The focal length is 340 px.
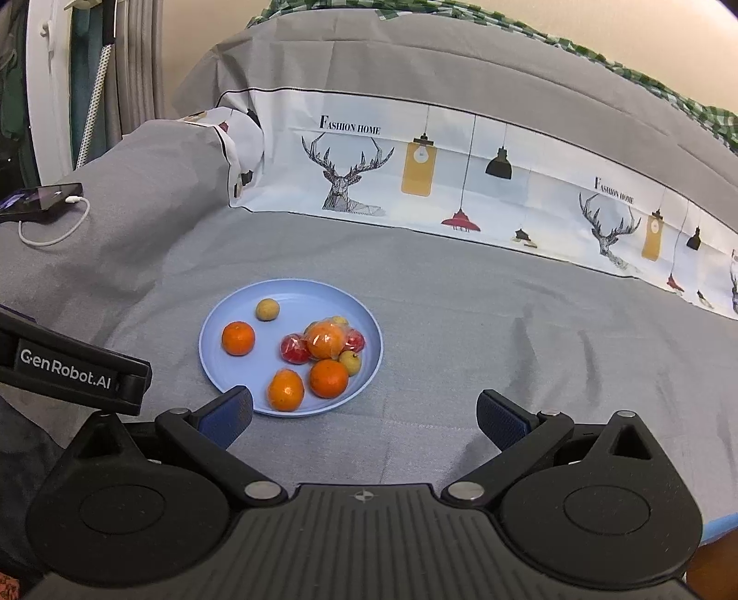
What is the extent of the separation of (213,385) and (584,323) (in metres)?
0.521

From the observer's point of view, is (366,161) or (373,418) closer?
(373,418)

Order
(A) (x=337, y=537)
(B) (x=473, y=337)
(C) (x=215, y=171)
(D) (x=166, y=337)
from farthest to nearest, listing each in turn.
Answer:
(C) (x=215, y=171), (B) (x=473, y=337), (D) (x=166, y=337), (A) (x=337, y=537)

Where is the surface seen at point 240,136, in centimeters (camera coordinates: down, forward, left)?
(-33.4, 57.5, 24.1)

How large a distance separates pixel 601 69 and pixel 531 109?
24.7 cm

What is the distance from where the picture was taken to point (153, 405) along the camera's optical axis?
29.0 cm

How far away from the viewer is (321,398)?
32.6 centimetres

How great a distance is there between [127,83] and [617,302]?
4.087 ft

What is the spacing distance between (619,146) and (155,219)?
2.967 ft

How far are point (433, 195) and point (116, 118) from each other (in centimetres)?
87.3

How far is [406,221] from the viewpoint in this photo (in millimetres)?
645

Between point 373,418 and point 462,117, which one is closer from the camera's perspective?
point 373,418

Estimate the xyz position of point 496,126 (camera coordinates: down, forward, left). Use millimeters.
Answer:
(-375, 600, -269)

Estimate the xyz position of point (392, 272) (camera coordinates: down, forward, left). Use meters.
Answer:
(-0.056, 0.510, -0.041)

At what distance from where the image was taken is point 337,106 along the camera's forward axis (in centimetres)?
62.4

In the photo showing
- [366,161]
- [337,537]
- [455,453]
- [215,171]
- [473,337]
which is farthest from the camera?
[366,161]

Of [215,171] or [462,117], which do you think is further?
[462,117]

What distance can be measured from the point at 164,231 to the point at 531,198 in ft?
2.261

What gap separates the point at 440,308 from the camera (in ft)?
1.503

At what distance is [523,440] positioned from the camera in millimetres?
73

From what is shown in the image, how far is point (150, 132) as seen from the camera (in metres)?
0.458

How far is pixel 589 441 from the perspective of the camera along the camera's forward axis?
2.96 inches

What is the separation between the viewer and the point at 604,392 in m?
0.361
